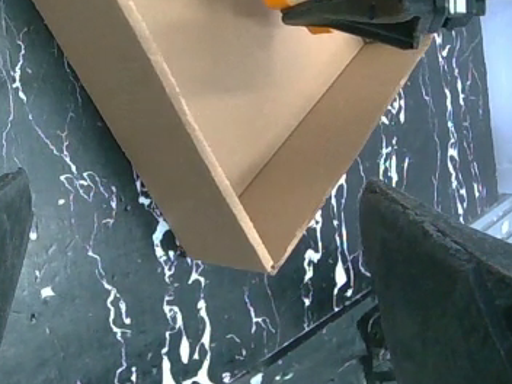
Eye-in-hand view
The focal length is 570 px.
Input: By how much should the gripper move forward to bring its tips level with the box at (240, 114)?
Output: 15.8 centimetres
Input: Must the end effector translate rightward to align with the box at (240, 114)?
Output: Yes
